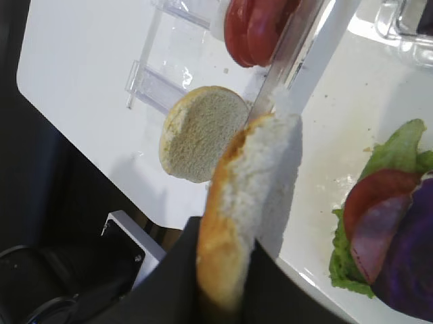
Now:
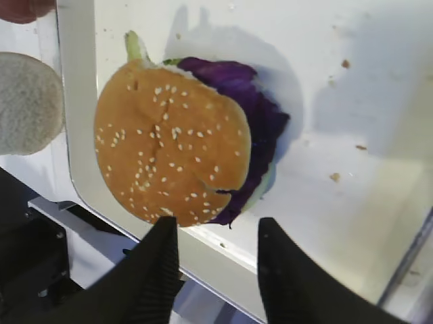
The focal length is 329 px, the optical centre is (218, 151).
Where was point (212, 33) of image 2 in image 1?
out of view
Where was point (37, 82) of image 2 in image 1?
[235, 120]
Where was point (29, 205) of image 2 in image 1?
[110, 217]
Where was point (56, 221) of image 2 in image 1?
[138, 243]
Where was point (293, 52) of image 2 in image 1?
out of view
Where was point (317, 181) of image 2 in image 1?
out of view
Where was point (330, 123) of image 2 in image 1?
out of view
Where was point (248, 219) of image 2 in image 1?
out of view
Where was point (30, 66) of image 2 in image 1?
[237, 106]
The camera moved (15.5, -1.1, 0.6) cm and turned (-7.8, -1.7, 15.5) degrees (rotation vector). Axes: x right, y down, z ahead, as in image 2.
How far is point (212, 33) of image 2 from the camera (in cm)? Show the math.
Match in image 1: out of view, so can't triangulate
Depth ≈ 19.3 cm
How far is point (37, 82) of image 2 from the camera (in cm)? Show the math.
Match in image 1: (235, 120)
Lens distortion: small
Corrected for the turn = (235, 120) rotated by (7.8, 1.7, -15.5) degrees = (230, 70)
Shift in x = 230 - 37 = 193 px
Pixels from centre = 230 - 218 = 12 px
Depth = (focal length × move right - pixels from centre × move ahead) / shift = (329 × 15.5 - 12 × 0.6) / 193 = (5099.5 - 7.2) / 193 = 5092.3 / 193 = 26.4 cm
